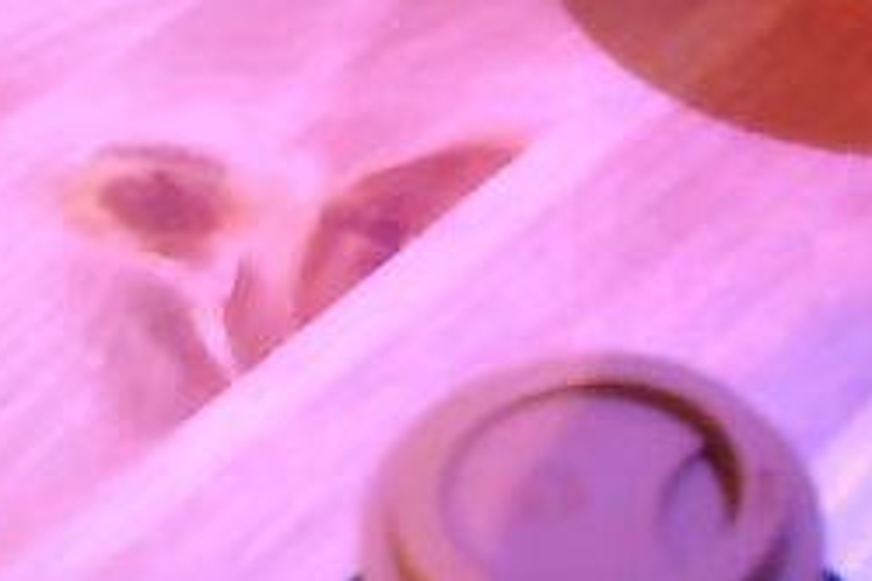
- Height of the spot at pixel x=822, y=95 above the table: 0 mm
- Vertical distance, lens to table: 123 mm
